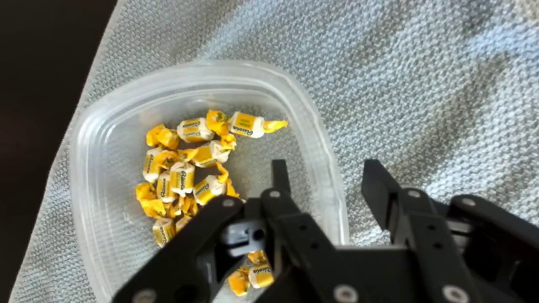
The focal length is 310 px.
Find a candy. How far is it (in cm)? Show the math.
Pixel: (247, 125)
Edges: (229, 121), (276, 130)
Apparent span = √((276 - 229)² + (130 - 121)²) = 48 px
Real span ≈ 3.2 cm
Depth = focal length × real span / apparent span = 310 × 3.2 / 48 = 20.7 cm
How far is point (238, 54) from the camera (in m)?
0.218
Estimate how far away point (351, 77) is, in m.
0.198
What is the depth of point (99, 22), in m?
0.250
